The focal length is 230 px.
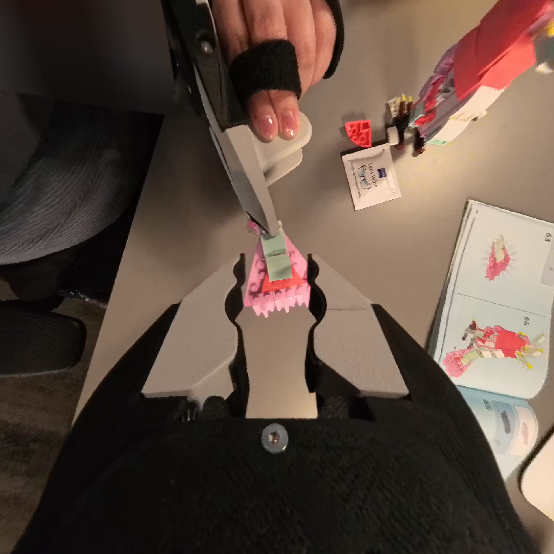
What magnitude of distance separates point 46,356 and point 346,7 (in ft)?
1.675

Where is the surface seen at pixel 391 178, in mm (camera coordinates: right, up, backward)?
(117, 101, -236)

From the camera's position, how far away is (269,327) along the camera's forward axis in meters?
0.238

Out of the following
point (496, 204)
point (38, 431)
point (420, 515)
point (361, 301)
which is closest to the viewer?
point (420, 515)

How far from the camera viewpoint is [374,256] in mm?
242

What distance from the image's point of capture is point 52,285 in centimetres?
30.4

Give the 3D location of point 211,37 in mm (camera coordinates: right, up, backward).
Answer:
(-32, 117, -113)

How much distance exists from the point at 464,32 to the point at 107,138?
0.381 metres

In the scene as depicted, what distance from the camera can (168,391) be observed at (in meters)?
0.063

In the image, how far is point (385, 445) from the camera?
0.049 metres

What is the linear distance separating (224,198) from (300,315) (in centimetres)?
13.9

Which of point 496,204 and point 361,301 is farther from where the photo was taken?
point 496,204

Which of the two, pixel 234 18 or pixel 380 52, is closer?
pixel 234 18

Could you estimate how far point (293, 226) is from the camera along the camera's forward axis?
9.24 inches

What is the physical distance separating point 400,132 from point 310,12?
0.462 feet

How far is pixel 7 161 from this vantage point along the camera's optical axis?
177mm

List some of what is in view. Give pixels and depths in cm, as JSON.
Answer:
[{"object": "pink wedge assembly", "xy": [260, 287], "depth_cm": 16.5}, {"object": "open instruction booklet", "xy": [494, 299], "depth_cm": 25.1}, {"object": "red quarter-round plate", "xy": [358, 133], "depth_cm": 23.0}, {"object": "white wipe sachet", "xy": [370, 177], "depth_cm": 23.4}]

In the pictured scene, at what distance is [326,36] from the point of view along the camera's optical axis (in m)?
0.146
